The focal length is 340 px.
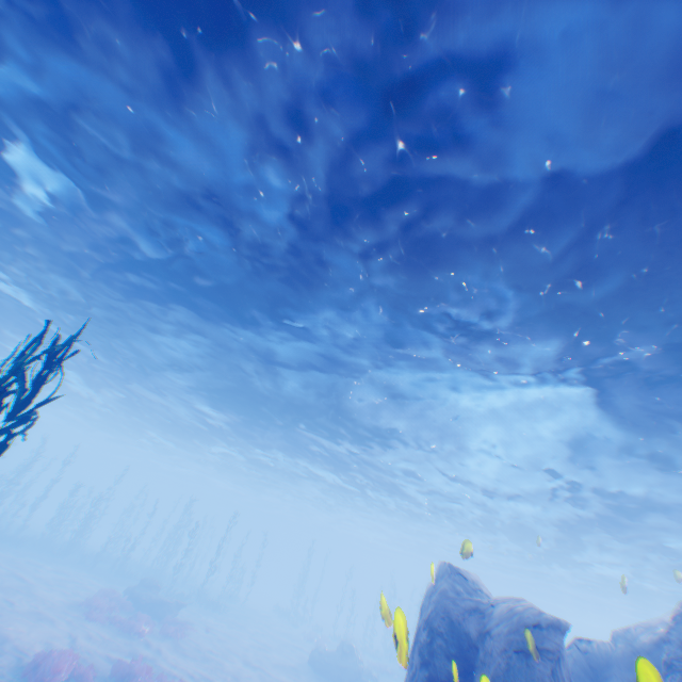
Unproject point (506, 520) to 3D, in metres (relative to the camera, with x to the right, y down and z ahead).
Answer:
(12.57, 13.62, 25.86)

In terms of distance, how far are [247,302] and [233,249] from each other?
246cm

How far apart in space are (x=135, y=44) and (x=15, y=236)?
1145cm

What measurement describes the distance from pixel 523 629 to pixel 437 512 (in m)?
26.2

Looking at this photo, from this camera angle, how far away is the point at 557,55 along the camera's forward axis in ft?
16.4

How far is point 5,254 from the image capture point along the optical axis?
14984 mm

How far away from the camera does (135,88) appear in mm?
7277

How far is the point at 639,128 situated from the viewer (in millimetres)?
5398

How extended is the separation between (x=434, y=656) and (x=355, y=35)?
12232 mm

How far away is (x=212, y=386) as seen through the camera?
2092cm

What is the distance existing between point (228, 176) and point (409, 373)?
8.97 meters

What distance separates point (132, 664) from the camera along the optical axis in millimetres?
13875

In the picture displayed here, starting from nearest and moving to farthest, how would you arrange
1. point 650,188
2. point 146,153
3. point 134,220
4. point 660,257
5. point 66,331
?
point 650,188
point 660,257
point 146,153
point 134,220
point 66,331

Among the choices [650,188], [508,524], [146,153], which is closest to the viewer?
[650,188]

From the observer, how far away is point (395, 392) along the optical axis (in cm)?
1474

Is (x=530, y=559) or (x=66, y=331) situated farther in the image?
(x=530, y=559)

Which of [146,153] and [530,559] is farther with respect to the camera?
[530,559]

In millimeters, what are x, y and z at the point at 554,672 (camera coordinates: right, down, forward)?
(3747, 5822, 5980)

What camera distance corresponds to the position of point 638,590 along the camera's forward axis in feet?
105

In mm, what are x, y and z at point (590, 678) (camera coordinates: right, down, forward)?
(5897, 7959, 8047)

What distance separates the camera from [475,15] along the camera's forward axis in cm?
493

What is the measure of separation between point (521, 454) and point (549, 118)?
14619 mm

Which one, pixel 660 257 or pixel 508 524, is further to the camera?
pixel 508 524
